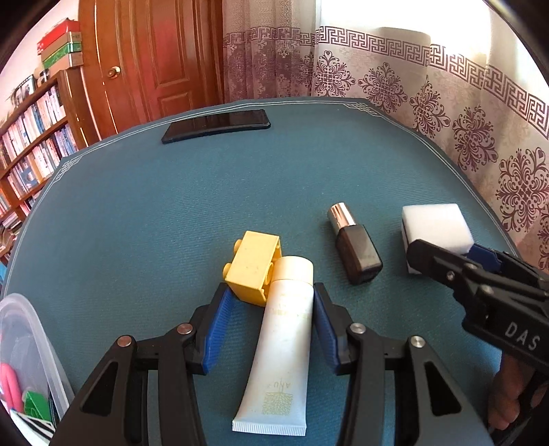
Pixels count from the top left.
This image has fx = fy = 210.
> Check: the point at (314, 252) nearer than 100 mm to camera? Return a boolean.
false
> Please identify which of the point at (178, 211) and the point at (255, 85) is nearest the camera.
Going with the point at (178, 211).
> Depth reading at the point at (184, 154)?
238 mm from the camera.
